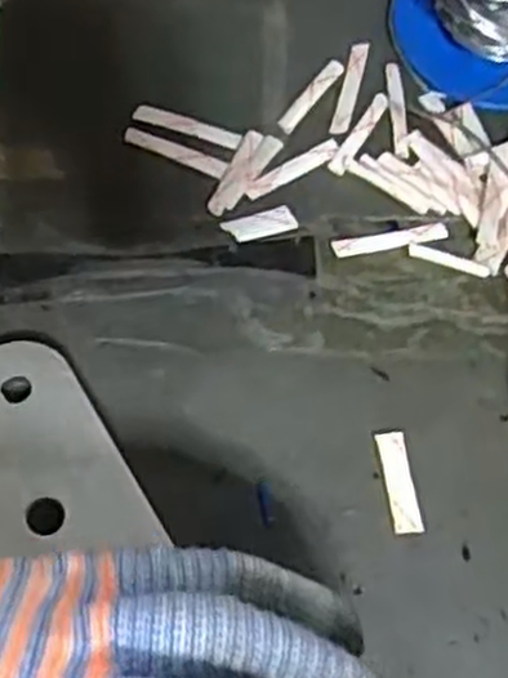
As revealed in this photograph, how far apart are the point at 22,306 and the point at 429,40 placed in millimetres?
155

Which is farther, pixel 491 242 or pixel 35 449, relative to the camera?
pixel 491 242

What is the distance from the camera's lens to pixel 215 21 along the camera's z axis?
0.313 m

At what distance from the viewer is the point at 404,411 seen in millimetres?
263

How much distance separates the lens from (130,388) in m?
0.264

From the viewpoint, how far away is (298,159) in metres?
0.293

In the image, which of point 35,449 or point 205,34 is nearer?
point 35,449

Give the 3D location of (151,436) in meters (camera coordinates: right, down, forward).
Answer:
(-0.028, 0.027, 0.261)

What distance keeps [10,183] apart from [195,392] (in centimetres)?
8.7

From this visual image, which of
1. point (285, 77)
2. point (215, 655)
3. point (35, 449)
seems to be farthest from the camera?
point (285, 77)

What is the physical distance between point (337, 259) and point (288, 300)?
0.021 m

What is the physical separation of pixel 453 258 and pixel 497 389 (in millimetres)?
42

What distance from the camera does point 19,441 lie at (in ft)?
0.792

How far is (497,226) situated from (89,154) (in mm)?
123

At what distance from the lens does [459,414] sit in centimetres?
26.5

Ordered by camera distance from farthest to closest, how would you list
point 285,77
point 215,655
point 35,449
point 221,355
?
point 285,77 → point 221,355 → point 35,449 → point 215,655

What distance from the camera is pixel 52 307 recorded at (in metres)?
0.269

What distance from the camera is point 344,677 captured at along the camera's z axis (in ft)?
0.546

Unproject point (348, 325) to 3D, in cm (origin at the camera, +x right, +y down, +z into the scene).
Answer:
(2.7, -0.4, 27.2)

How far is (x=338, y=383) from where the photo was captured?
0.265 metres

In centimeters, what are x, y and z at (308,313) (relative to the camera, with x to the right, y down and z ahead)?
(1.5, -0.7, 27.3)

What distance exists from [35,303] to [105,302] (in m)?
0.020

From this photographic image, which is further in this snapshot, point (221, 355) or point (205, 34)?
point (205, 34)
